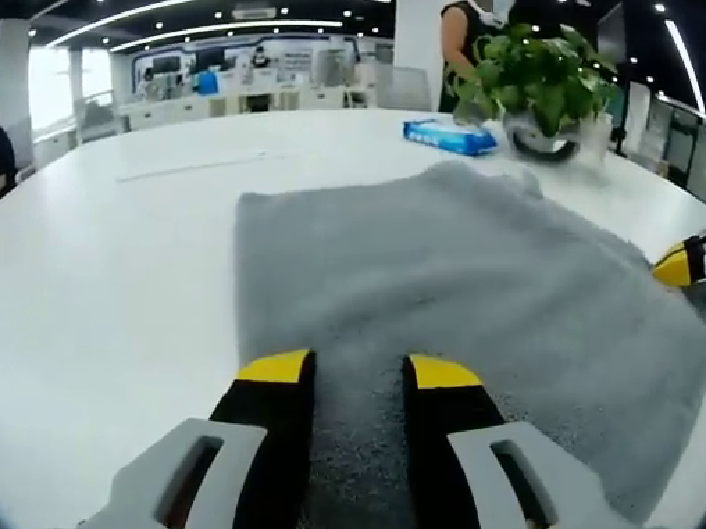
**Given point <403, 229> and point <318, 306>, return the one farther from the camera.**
point <403, 229>

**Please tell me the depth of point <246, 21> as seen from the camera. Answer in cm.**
373.0 centimetres

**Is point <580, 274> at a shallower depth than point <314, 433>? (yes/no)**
no

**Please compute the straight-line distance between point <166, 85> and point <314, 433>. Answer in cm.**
550.1 centimetres

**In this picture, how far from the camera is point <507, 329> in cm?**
13.9 centimetres

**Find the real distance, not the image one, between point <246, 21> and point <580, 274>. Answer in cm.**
602.6 centimetres

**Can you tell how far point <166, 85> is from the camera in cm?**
350.2 centimetres

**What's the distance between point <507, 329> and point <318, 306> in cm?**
10.2 centimetres

